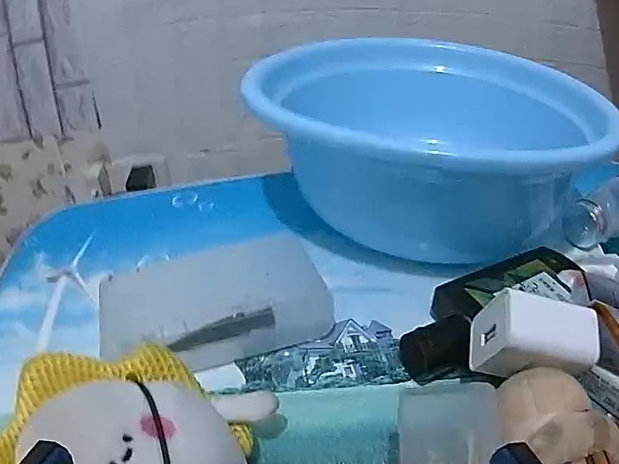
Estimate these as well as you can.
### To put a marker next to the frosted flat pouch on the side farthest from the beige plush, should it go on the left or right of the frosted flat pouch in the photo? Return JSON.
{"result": "left"}

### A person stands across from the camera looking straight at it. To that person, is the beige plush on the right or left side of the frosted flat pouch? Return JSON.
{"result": "left"}

